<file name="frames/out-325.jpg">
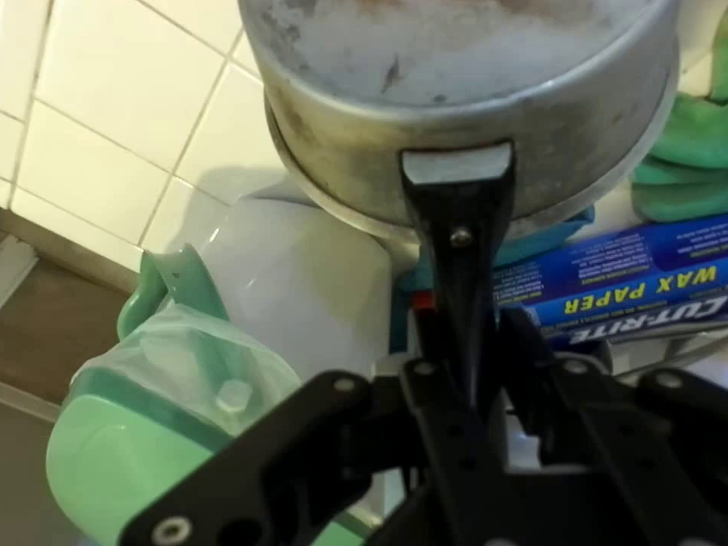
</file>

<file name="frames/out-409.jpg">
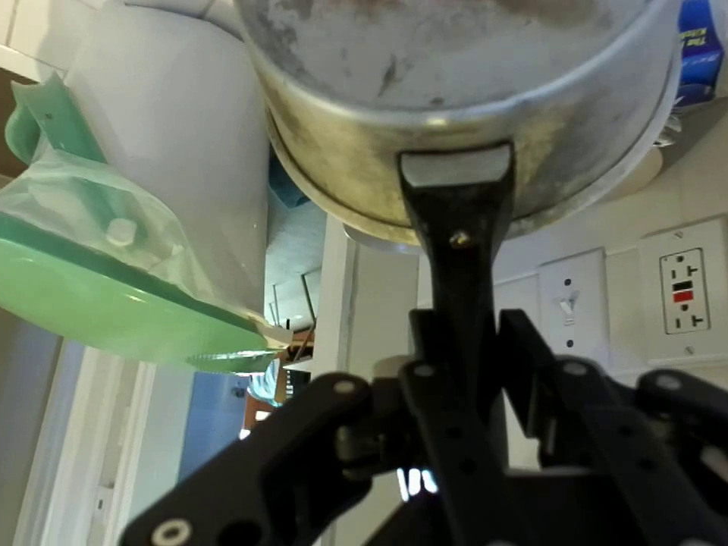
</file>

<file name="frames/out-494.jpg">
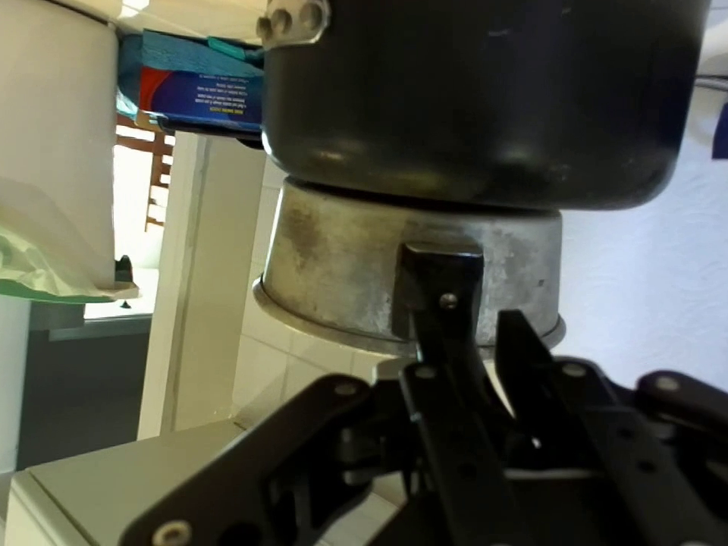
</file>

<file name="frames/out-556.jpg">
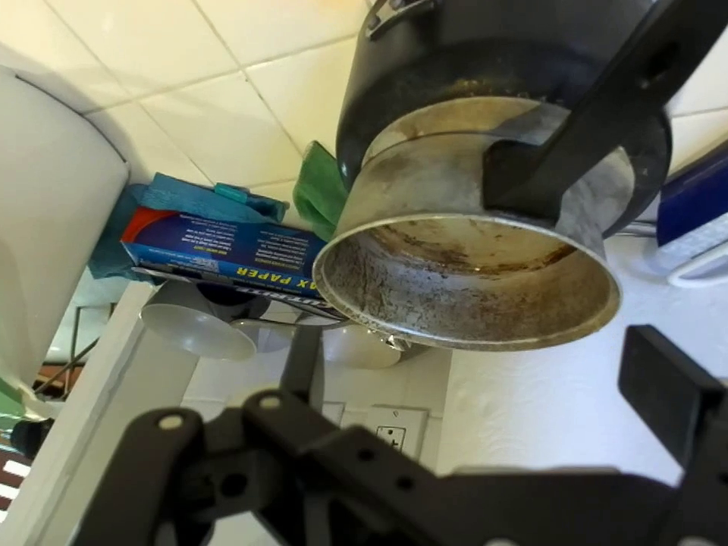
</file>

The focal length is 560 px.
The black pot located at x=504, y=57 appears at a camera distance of 24.1 cm.
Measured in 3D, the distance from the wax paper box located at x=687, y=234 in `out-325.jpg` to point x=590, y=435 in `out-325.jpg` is 32.2 cm.
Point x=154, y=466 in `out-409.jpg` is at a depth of 161.1 cm.
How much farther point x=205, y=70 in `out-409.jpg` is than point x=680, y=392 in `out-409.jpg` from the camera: 30.0 cm.
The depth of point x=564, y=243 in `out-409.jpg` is 57.9 cm.
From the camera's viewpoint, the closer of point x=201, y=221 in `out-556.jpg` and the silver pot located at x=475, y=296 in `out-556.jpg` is the silver pot located at x=475, y=296 in `out-556.jpg`.
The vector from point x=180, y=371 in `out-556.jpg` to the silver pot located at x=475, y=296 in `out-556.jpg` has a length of 61.0 cm.
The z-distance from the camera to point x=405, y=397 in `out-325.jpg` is 11.7 cm.
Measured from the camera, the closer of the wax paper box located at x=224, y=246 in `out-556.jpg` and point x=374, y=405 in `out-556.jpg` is the wax paper box located at x=224, y=246 in `out-556.jpg`.
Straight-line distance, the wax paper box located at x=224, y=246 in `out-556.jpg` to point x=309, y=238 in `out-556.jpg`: 8.0 cm.
